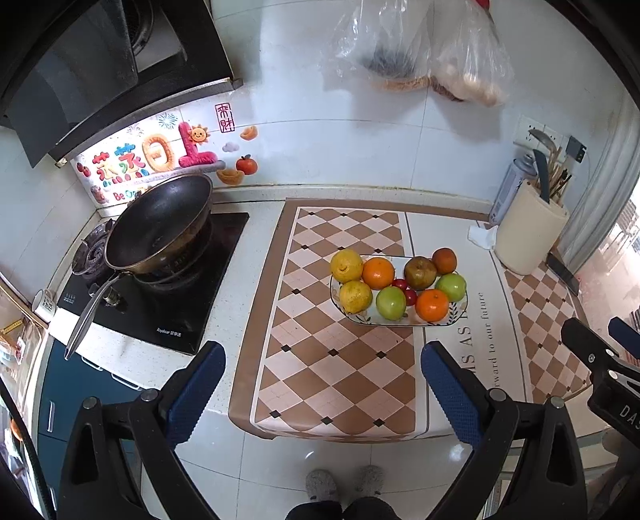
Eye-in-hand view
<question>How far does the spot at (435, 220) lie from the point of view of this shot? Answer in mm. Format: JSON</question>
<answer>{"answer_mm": 599}</answer>
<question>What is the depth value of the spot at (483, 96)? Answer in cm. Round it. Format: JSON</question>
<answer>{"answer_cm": 29}</answer>
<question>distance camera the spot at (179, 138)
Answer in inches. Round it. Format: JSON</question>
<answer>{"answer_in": 20}</answer>
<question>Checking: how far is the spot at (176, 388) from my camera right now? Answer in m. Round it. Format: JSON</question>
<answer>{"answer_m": 0.07}</answer>
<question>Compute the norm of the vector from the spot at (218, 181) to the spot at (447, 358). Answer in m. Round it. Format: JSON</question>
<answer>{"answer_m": 0.72}</answer>
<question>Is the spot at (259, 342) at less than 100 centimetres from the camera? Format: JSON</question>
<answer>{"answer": true}</answer>
